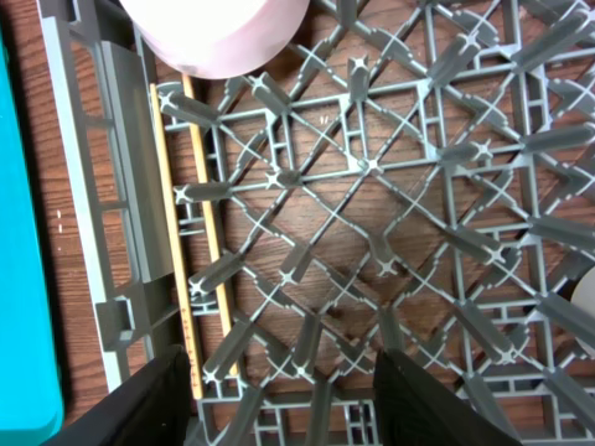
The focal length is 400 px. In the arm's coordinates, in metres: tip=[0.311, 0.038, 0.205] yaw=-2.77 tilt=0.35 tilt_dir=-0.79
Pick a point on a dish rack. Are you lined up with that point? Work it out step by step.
Dish rack: at (528, 122)
Spot straight below the gripper: (324, 238)
Error right in the picture ≈ 0.132 m
Error up in the picture ≈ 0.082 m
Picture right, in the arm's axes = (cos(yaw), sin(yaw)) = (cos(-2.77), sin(-2.77)) = (-0.932, -0.363)
Picture up, in the arm's axes = (-sin(yaw), cos(yaw)) = (0.363, -0.932)
Move = error right × picture right + error up × picture up = 0.132 × (-0.932, -0.363) + 0.082 × (0.363, -0.932) = (-0.093, -0.124) m
New position = tip + move = (0.311, 0.038) + (-0.093, -0.124) = (0.218, -0.086) m
Length of the move = √((-0.093)² + (-0.124)²) = 0.155 m
Lined up (within 0.02 m)? 0.155 ≥ 0.02, so no
